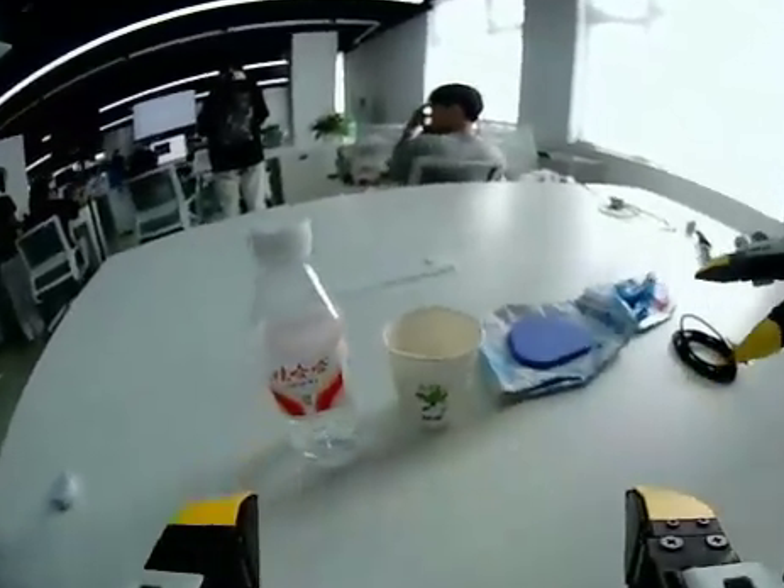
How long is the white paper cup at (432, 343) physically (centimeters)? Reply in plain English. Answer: In real life, the white paper cup at (432, 343) is about 9.6 cm long.
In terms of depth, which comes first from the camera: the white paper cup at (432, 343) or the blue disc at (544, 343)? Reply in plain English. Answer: Looking at the white paper cup at (432, 343) and the blue disc at (544, 343), the camera sits closer to the white paper cup.
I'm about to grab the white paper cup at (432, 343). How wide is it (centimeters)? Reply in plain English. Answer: The true width of the white paper cup at (432, 343) is 5.7 cm.
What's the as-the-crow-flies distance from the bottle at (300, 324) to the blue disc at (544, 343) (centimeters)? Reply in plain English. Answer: The segment joining the bottle at (300, 324) and the blue disc at (544, 343) has a length of 26.4 cm.
